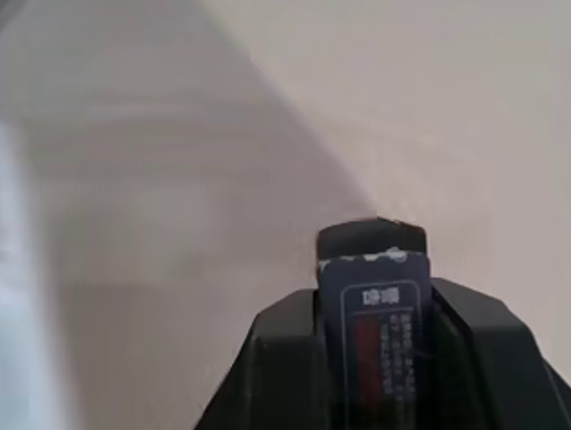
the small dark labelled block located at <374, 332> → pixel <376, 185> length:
366mm.
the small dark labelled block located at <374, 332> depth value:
84mm.
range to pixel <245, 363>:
72mm.
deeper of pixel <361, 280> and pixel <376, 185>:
Pixel <376, 185>.
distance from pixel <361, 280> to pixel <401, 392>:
14mm.
